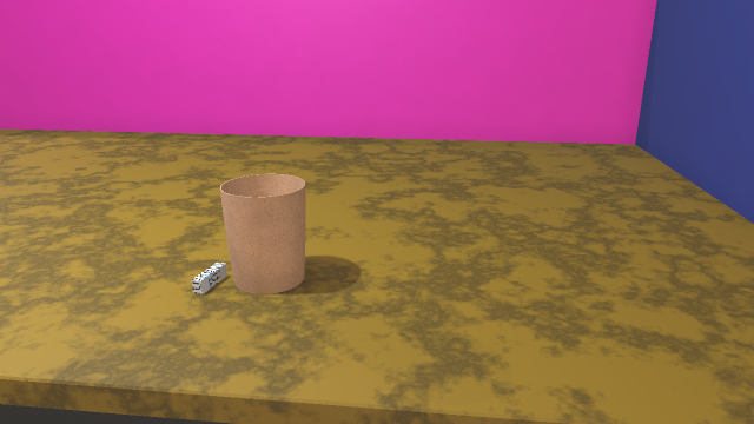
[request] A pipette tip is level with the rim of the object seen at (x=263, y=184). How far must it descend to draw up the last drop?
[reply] about 11 cm
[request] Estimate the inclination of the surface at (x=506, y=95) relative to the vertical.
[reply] about 0 degrees
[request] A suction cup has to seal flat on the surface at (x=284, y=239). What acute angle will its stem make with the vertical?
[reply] about 87 degrees
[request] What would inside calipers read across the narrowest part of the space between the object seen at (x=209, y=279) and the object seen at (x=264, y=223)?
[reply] about 1 cm
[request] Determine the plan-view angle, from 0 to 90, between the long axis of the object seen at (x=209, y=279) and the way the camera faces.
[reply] about 18 degrees
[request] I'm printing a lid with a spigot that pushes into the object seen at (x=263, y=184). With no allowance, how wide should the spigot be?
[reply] about 9 cm
